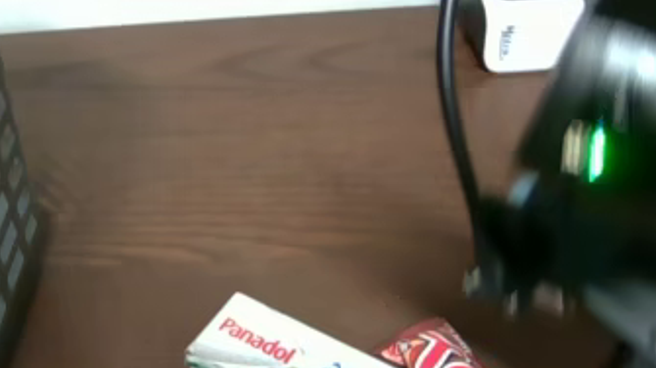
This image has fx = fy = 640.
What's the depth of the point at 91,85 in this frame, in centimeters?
The point at 91,85 has a depth from the camera of 58.5 cm.
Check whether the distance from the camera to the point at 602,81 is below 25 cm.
yes
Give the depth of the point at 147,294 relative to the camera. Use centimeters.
The depth of the point at 147,294 is 40.5 cm.
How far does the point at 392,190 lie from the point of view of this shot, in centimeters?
The point at 392,190 sits 48.6 cm from the camera.
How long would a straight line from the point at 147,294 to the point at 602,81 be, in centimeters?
The point at 147,294 and the point at 602,81 are 32.9 cm apart.
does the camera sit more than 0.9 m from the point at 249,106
no
